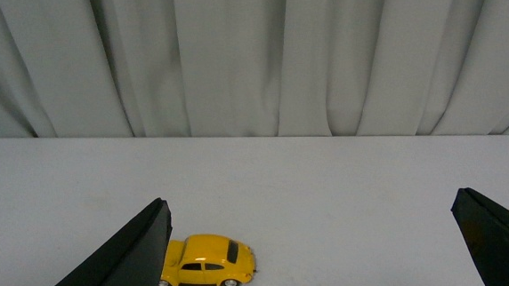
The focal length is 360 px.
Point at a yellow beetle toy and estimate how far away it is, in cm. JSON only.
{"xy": [206, 261], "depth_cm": 33.3}
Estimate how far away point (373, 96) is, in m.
0.507
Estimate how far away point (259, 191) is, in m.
0.463
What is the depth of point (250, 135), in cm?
56.4
